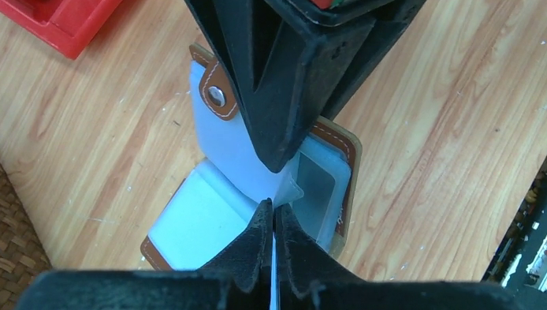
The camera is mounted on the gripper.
Question: What's the range from the camera to the spot at pixel (207, 24)? Tell me briefly.
Answer: Looking through the camera, the spot at pixel (207, 24) is about 11.4 centimeters away.

Question: What's the range from the camera to the thin pale credit card at (285, 188)? Tell me briefly.
Answer: Looking through the camera, the thin pale credit card at (285, 188) is about 14.3 centimeters away.

Question: What's the range from the camera to the card holder at (206, 213)? Tell me briefly.
Answer: Looking through the camera, the card holder at (206, 213) is about 18.8 centimeters away.

Question: What's the range from the camera to the spot at pixel (397, 103)? Tell me briefly.
Answer: Looking through the camera, the spot at pixel (397, 103) is about 23.6 centimeters away.

